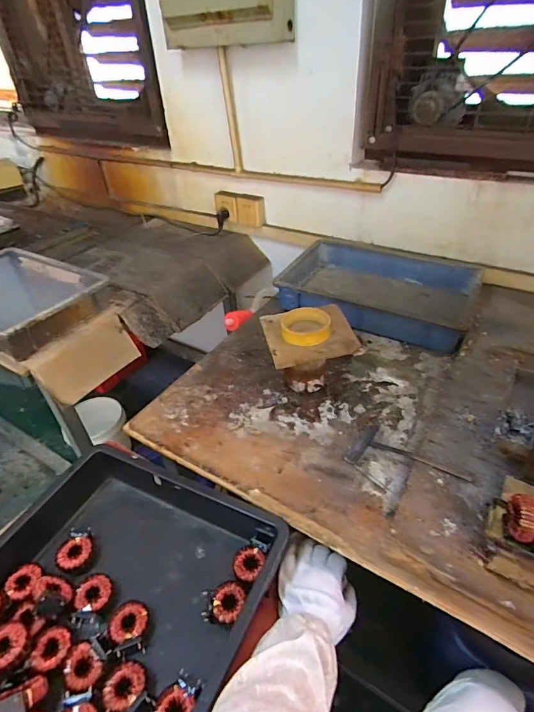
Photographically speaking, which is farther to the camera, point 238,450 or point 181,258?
point 181,258

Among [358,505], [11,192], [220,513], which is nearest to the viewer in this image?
[358,505]

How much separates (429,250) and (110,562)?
1.017m

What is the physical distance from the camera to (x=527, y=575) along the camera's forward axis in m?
0.454

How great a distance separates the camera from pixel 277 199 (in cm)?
124.3

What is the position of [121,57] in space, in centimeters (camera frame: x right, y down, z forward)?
(-55.9, -114.9, 152.3)

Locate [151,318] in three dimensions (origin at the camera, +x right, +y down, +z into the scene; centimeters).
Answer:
(-30.1, -9.9, 104.4)

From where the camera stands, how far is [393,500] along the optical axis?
1.860ft

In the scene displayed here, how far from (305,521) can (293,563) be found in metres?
0.064

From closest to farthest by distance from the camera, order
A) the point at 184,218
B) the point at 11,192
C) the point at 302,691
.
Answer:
the point at 302,691
the point at 184,218
the point at 11,192

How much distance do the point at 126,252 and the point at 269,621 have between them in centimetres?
109.0

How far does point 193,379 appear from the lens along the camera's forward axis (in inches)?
31.73

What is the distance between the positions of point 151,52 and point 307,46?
508mm

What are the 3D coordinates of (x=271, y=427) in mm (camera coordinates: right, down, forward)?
(9, 124, 697)

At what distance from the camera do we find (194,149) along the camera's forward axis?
1276 mm

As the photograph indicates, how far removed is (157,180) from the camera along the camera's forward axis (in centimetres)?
142.2

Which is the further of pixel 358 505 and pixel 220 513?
pixel 220 513

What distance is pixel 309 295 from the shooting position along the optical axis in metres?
0.897

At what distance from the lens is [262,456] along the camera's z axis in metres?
0.649

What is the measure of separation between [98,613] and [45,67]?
1818 millimetres

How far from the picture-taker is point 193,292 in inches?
44.69

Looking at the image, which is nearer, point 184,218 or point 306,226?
point 306,226

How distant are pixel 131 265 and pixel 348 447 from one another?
0.864 meters
